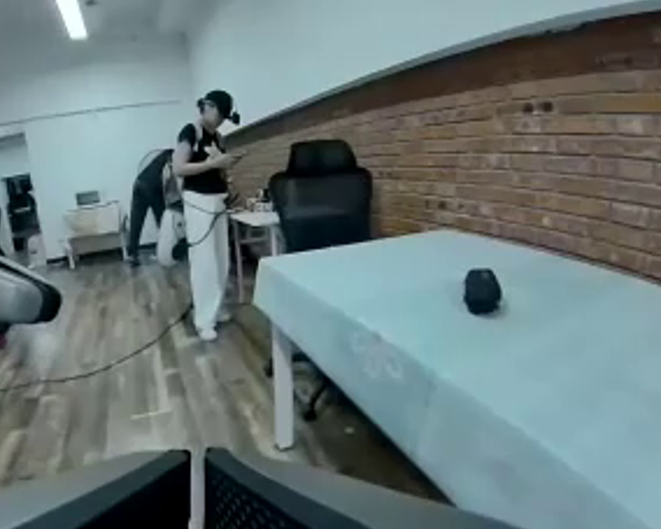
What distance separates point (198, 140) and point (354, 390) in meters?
1.83

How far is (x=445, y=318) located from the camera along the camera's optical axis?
0.69 metres

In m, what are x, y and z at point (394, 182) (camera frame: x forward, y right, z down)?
(1.777, 0.317, -0.390)

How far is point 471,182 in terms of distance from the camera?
139.5 centimetres

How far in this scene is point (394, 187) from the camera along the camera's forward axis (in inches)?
70.07

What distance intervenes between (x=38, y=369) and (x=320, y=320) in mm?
1948

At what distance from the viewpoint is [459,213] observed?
1.47m

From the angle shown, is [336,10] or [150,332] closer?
[336,10]

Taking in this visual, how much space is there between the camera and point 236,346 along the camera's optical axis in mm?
2062

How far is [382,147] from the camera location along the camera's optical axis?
179.3 cm

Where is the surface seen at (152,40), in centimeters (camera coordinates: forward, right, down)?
(388.7, -214.2, -308.4)

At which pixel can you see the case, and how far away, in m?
(480, 290), 0.687 m

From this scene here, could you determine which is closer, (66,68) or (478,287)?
(478,287)

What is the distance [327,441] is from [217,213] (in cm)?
145.9

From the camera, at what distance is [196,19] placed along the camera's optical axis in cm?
371.5

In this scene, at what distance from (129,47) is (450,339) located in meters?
5.08

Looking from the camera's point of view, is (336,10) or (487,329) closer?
(487,329)

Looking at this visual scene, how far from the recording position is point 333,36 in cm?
171.2
